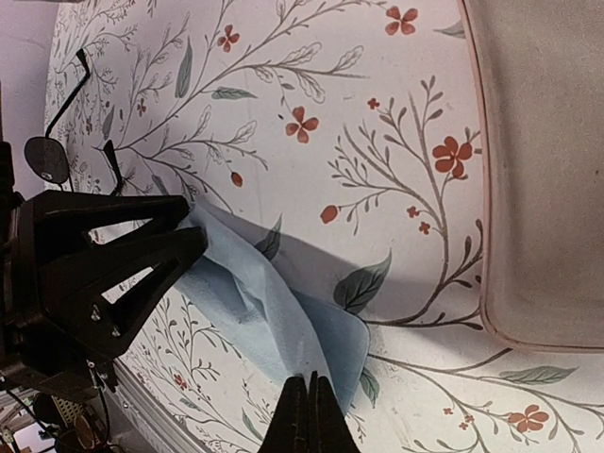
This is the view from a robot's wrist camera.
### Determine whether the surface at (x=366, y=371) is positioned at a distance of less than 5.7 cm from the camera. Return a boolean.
false

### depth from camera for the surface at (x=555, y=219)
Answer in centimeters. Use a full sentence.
Measured from the camera, the surface at (x=555, y=219) is 7.4 cm away.

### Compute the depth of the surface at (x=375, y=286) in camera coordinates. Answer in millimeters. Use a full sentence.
From the lens, the surface at (x=375, y=286) is about 116 mm away.

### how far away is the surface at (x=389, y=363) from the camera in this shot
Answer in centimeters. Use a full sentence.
Looking through the camera, the surface at (x=389, y=363) is about 11.8 cm away.

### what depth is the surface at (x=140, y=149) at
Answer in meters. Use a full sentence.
The range from the camera to the surface at (x=140, y=149) is 0.191 m.

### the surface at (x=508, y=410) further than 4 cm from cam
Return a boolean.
true

